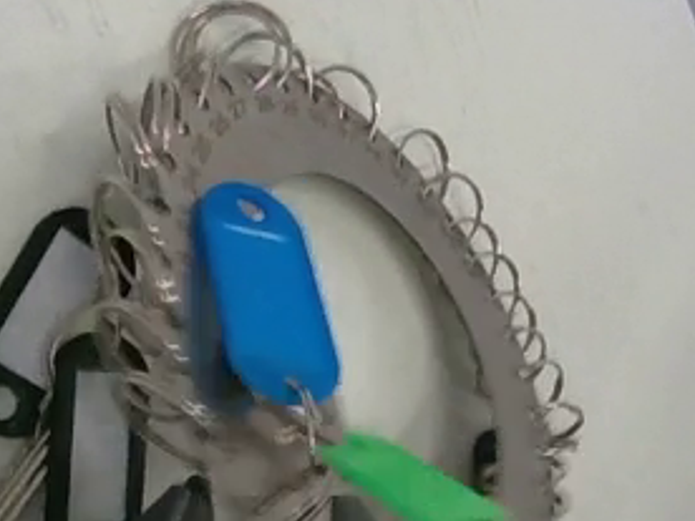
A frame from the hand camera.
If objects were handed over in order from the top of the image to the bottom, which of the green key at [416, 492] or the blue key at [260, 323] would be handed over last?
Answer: The green key.
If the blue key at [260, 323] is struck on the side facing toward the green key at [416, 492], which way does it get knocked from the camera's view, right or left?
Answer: Left.
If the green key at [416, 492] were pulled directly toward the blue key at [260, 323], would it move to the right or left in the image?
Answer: Left.
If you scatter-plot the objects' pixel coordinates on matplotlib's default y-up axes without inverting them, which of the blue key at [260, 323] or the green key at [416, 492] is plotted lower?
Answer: The blue key.
